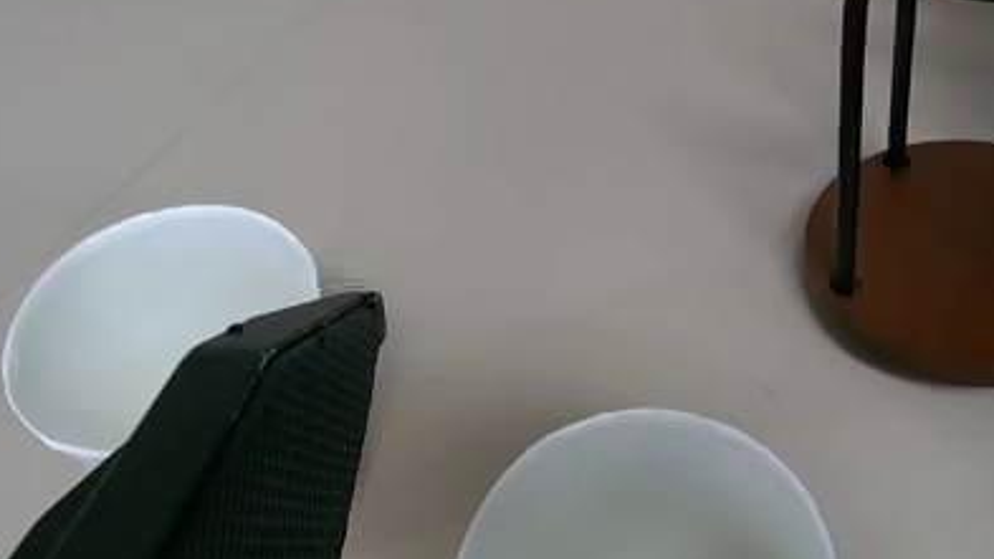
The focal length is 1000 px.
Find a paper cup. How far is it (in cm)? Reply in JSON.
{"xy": [165, 279], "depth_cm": 27.1}
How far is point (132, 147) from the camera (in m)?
0.399
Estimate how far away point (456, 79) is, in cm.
41.3
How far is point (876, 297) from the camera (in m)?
0.320
